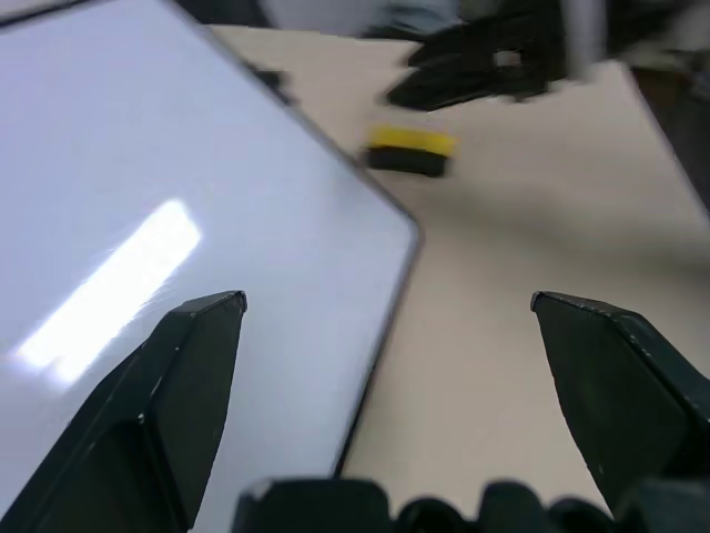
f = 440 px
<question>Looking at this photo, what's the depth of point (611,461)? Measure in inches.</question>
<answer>2.9 in.</answer>
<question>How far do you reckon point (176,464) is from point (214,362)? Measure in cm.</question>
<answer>I get 2.0 cm.</answer>
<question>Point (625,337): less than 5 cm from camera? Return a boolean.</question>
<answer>false</answer>
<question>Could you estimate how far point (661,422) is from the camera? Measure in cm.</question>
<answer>About 6.3 cm from the camera.</answer>
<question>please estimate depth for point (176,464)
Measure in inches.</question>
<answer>Close to 2.5 in.</answer>
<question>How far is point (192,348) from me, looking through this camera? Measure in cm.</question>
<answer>It's about 7.1 cm away.</answer>
